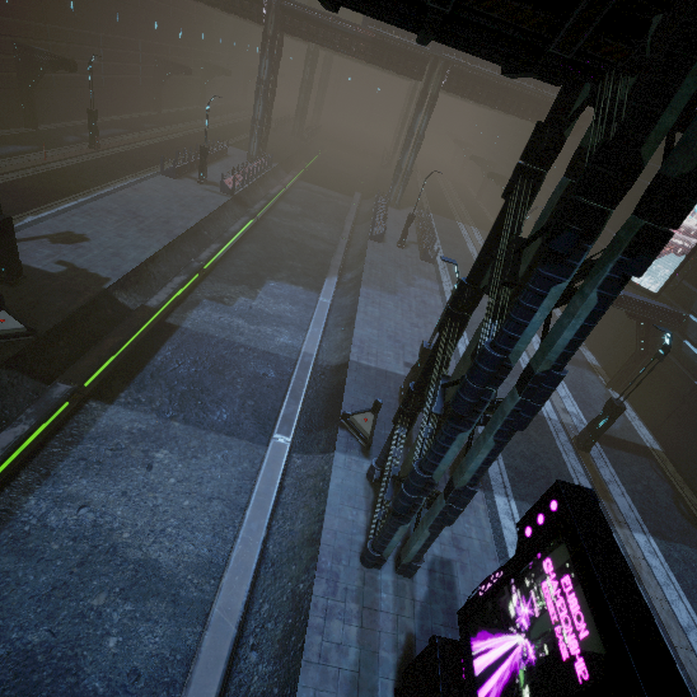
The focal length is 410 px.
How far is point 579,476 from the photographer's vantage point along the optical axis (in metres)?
15.0

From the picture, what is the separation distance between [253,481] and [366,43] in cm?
3496

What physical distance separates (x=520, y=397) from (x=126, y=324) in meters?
14.1

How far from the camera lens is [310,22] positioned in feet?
105

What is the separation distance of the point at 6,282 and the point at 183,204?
12875mm

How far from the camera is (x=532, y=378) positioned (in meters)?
6.44

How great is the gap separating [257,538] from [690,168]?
1070 cm

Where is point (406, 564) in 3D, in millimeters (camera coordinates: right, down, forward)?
(1399, 5193, 9653)

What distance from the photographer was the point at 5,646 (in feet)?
25.5

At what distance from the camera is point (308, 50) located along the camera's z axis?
49.7m

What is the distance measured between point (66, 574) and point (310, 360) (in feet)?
33.2

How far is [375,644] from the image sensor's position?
8.58 meters

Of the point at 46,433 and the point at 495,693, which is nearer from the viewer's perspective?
the point at 495,693

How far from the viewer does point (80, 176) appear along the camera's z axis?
79.8ft

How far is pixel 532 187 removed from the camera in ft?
24.1

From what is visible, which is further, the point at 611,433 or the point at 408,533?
the point at 611,433

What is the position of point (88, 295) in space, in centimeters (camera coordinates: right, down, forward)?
(-978, -197, 1545)

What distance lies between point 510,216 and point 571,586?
19.8 feet

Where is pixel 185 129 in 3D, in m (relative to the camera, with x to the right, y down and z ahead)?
(-16.15, -21.67, 40.94)

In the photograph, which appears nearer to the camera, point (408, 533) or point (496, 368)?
point (496, 368)

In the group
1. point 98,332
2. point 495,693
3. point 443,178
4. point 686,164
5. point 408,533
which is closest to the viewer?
point 686,164

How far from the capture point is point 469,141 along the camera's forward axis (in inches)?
2888

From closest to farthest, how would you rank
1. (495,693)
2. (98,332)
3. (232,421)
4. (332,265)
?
1. (495,693)
2. (232,421)
3. (98,332)
4. (332,265)
